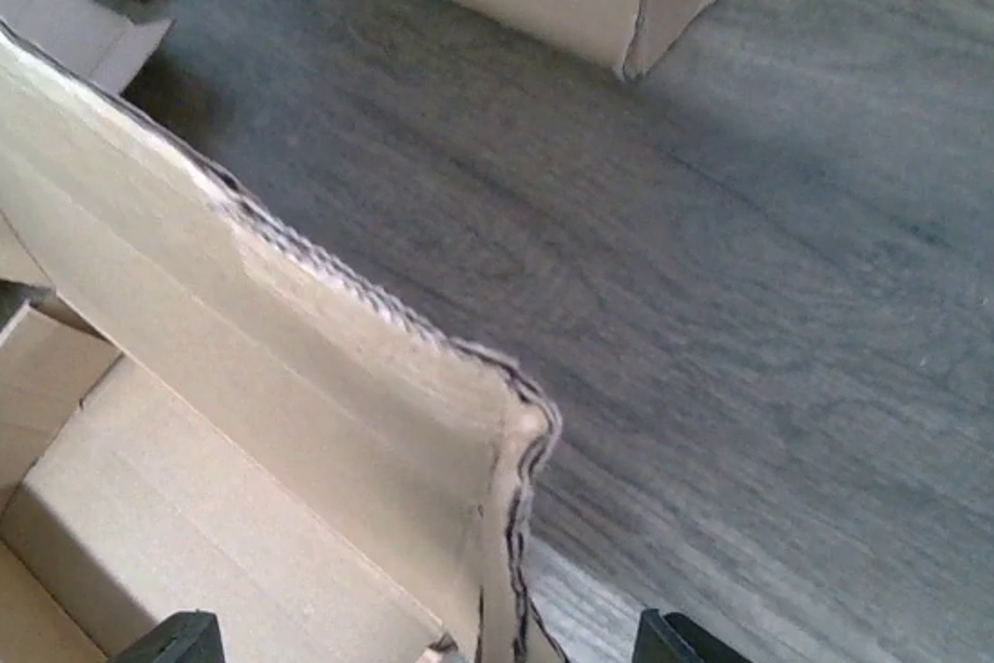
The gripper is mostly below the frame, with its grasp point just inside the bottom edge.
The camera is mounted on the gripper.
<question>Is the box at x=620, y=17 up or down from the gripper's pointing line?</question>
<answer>It's up in the gripper's frame.</answer>
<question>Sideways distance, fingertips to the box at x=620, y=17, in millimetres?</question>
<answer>For the box at x=620, y=17: 66 millimetres right.</answer>
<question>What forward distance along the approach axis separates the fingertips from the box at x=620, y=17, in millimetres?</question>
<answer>Close to 204 millimetres.</answer>
